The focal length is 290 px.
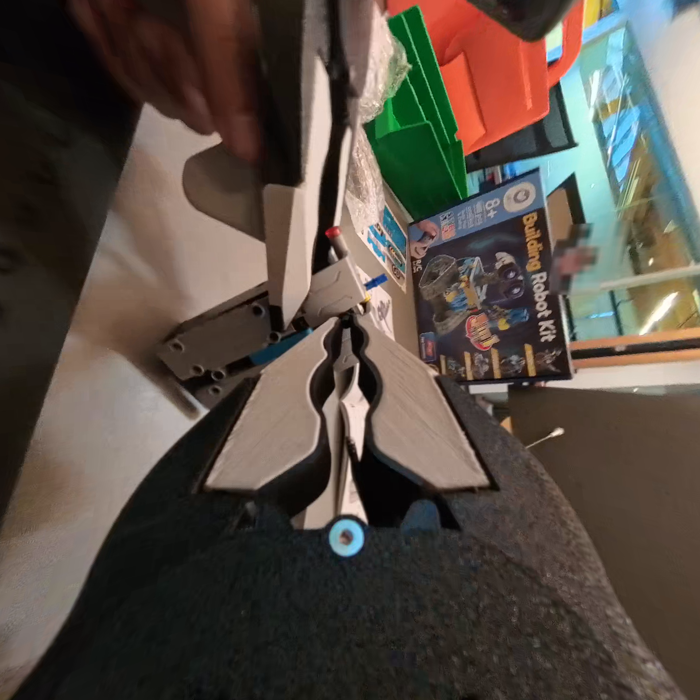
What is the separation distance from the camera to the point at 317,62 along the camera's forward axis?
0.097 meters

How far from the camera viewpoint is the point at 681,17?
3.451 meters

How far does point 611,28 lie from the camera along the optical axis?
393.7 cm

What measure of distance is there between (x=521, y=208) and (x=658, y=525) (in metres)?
0.472

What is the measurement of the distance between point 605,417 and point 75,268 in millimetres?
610

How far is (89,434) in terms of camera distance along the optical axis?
0.140 m

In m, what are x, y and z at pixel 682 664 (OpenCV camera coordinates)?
(0.364, 0.344, 0.321)

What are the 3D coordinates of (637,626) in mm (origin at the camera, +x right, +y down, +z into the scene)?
(333, 320, 340)

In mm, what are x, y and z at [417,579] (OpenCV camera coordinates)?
(11, 36, 46)

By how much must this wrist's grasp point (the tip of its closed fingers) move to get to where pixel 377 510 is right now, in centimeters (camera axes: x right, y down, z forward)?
(2.7, 16.8, 12.7)

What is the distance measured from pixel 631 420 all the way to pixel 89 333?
2.050 ft

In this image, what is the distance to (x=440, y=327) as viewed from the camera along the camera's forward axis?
0.528m

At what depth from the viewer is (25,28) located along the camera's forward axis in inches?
4.84

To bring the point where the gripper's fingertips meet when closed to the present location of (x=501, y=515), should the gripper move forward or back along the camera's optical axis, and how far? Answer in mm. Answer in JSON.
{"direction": "back", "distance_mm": 94}

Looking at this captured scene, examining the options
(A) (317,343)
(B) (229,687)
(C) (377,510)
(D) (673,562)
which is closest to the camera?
(B) (229,687)

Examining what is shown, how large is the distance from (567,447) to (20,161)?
0.593 metres

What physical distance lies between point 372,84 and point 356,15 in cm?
34.3

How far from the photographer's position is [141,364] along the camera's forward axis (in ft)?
0.533

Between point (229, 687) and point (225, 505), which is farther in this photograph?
point (225, 505)

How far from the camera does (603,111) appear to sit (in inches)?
163.14

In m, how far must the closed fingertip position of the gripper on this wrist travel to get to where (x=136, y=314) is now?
0.119

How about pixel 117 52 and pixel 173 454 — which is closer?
pixel 173 454

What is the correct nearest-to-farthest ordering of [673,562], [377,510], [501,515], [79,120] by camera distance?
[501,515] < [79,120] < [377,510] < [673,562]

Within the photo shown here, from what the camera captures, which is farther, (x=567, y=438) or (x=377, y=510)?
(x=567, y=438)

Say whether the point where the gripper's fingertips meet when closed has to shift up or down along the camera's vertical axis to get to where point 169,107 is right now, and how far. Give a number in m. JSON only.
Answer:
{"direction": "up", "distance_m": 0.098}

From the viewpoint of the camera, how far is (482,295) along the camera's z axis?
48.8cm

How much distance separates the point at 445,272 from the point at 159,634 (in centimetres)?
55.7
